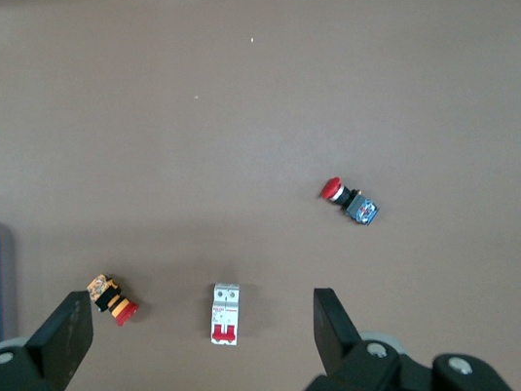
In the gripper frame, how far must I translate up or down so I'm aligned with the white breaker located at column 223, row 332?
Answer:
214 millimeters down.
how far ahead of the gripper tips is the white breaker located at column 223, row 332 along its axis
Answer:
Roughly 320 millimeters.
